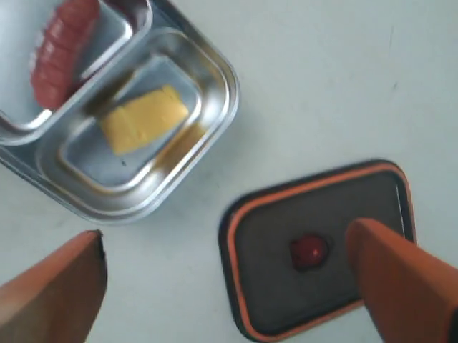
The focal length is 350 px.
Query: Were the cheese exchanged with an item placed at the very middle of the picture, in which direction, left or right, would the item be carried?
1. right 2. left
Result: 2
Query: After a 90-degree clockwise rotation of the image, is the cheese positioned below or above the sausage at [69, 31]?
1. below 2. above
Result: 1
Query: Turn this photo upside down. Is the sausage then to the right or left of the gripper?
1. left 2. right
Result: 2
